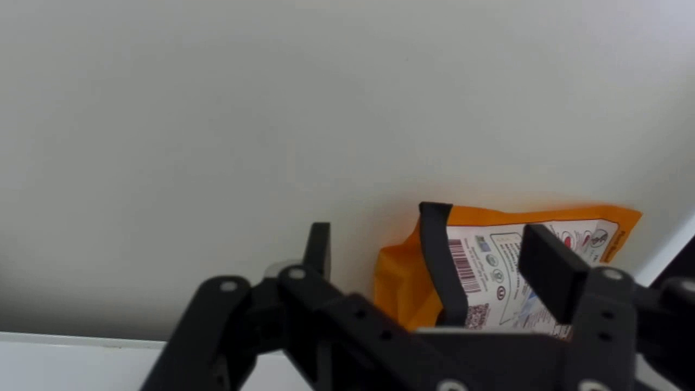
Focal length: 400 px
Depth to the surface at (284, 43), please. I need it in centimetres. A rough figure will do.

Approx. 18 centimetres

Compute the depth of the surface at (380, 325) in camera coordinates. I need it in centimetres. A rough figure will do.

Approx. 9 centimetres

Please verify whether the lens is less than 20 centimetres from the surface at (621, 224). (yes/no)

No

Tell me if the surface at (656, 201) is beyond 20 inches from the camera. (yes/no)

No

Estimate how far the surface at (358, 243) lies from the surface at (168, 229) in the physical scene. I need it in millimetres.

Approx. 107 millimetres

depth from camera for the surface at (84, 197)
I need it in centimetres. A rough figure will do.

Approx. 19 centimetres

